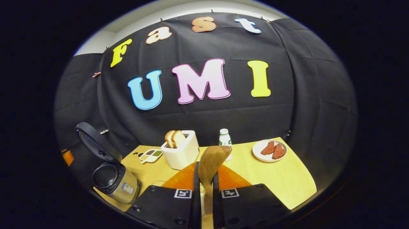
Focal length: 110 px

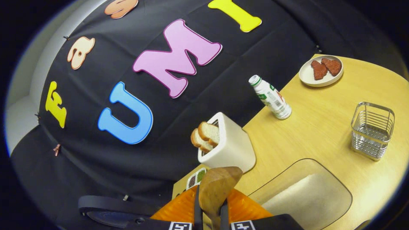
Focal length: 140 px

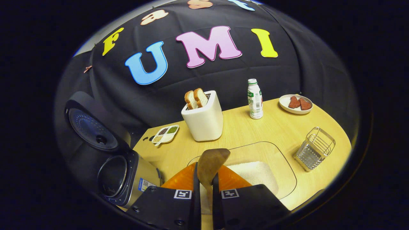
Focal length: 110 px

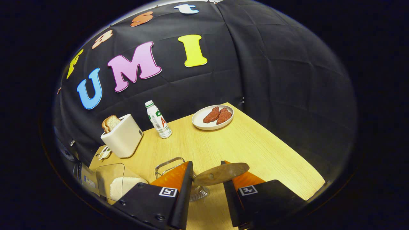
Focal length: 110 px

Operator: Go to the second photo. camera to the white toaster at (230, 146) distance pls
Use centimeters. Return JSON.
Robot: {"answer_cm": 37.1}
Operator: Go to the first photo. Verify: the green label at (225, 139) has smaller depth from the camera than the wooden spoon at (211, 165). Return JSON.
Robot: {"answer": false}
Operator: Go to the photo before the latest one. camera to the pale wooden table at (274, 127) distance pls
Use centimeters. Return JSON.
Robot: {"answer_cm": 35.7}
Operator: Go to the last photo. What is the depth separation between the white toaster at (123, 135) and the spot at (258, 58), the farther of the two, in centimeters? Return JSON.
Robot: {"answer_cm": 18.6}
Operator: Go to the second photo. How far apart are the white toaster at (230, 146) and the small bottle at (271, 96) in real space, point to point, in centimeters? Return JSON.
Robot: {"answer_cm": 22.4}
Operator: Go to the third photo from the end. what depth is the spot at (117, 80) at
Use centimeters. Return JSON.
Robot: {"answer_cm": 59.5}
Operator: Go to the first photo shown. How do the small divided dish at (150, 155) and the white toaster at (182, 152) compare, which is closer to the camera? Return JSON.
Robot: {"answer": "white toaster"}
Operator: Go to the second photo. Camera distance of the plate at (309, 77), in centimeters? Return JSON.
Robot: {"answer_cm": 44.3}
